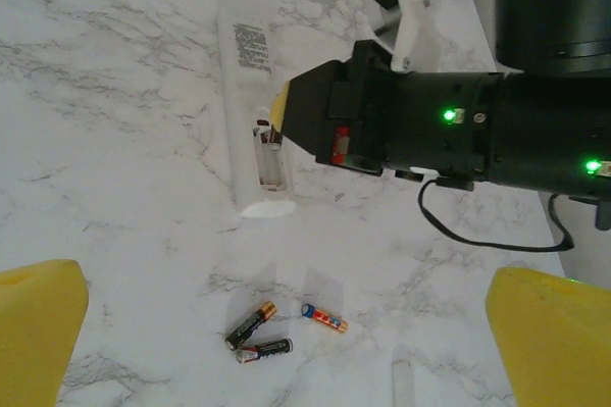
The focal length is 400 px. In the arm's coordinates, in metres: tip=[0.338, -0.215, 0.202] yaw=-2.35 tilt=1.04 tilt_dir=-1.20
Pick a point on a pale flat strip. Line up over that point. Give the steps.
Pale flat strip: at (403, 380)
Going straight down, the gripper lands at: (107, 305)
Offset right in the image: about 0.261 m
Offset up in the image: about -0.053 m
Image right, in the arm's axes = (cos(yaw), sin(yaw)) = (cos(-2.35), sin(-2.35)) = (-0.703, -0.711)
Image up, in the arm's axes = (-sin(yaw), cos(yaw)) = (0.711, -0.703)
Move = offset right * image right + offset up * image up = 0.261 * (-0.703, -0.711) + (-0.053) * (0.711, -0.703) = (-0.221, -0.148) m
New position = tip + move = (0.338, -0.215) + (-0.221, -0.148) = (0.117, -0.363) m
Length of the move = sqrt((-0.221)^2 + (-0.148)^2) = 0.266 m
Lined up before moving (within 0.02 m)? 0.266 >= 0.02, so no
